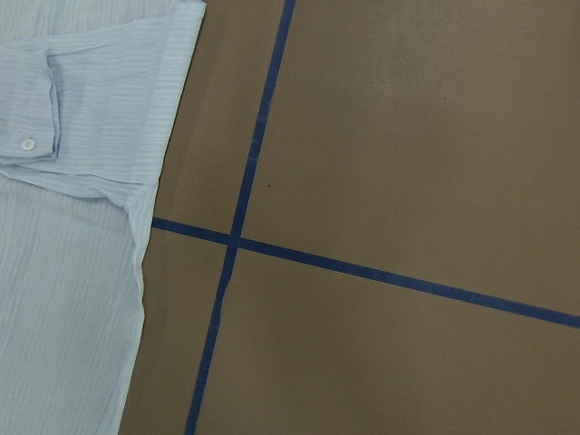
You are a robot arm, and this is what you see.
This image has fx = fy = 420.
estimated depth of the spot at (532, 367)	35.3cm
the spot at (165, 33) depth estimate	38.6cm
the spot at (25, 361) z distance from camera	40.3cm
the spot at (211, 36) camera distance	39.2cm
